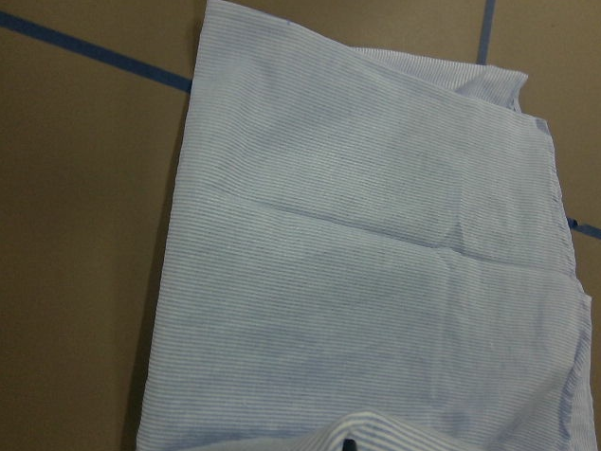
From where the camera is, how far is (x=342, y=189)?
0.306 m

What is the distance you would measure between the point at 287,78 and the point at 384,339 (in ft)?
0.619

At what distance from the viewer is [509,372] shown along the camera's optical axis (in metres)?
0.343

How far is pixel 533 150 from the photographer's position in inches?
15.53

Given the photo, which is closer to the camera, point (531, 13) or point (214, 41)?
point (214, 41)

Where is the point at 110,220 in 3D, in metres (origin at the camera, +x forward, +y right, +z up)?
(0.262, -0.113, 0.003)

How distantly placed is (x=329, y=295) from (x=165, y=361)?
4.20 inches

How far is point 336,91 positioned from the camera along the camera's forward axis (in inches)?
12.29

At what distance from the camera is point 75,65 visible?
0.267 m

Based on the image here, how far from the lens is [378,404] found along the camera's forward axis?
0.953ft

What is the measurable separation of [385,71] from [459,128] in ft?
0.263

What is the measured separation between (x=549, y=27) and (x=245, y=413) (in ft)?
1.446

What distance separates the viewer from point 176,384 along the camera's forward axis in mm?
246

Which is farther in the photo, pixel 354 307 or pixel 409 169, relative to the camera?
pixel 409 169

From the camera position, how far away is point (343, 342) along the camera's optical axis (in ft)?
0.943

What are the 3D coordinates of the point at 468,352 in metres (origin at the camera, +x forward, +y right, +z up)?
(0.328, 0.126, -0.095)

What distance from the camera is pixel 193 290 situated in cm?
25.8

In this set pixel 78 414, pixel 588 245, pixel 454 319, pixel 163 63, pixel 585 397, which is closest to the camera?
pixel 78 414

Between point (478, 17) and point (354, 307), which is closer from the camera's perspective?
point (354, 307)

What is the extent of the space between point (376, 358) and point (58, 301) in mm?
199

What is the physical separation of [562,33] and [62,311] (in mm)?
493

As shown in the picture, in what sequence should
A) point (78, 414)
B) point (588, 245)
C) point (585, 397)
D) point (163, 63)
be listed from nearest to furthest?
1. point (78, 414)
2. point (163, 63)
3. point (585, 397)
4. point (588, 245)

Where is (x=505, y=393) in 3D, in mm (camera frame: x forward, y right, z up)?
(337, 158, -129)
